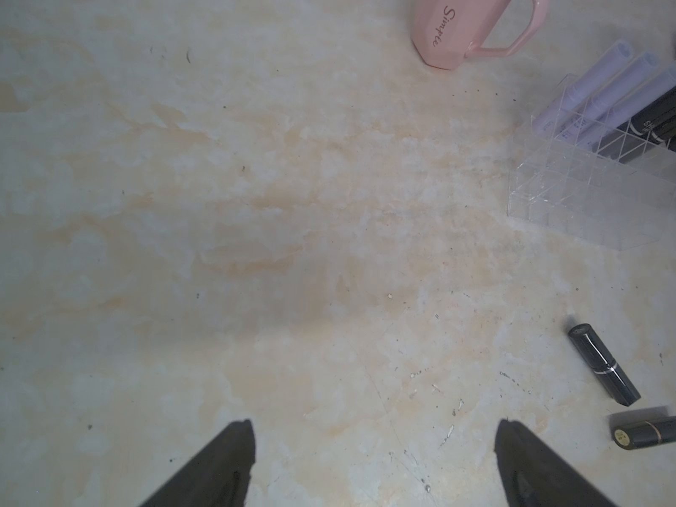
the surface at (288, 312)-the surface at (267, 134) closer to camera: the surface at (288, 312)
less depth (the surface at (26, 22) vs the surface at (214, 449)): the surface at (214, 449)
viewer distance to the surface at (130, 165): 234 mm
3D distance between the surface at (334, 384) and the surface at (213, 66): 269 mm
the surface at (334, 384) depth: 212 mm
